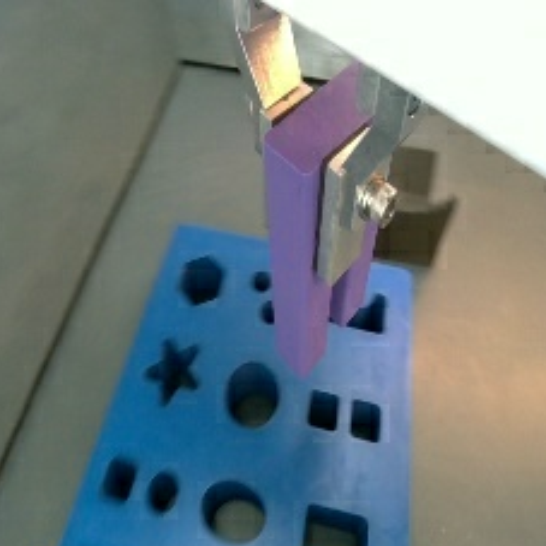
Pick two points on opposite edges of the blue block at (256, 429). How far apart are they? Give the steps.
Real span: about 22.4 cm
Opposite edges: (115, 400), (407, 460)
Apparent span = sqrt((407 - 115)^2 + (460 - 400)^2) = 298 px
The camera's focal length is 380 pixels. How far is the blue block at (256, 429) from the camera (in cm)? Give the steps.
Depth = focal length * real span / apparent span = 380 * 22.4 / 298 = 28.6 cm
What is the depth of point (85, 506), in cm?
25.9
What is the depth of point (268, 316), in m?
0.342
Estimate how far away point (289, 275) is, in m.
0.149
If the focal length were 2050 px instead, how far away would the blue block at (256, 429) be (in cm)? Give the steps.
Depth = focal length * real span / apparent span = 2050 * 22.4 / 298 = 154.1 cm
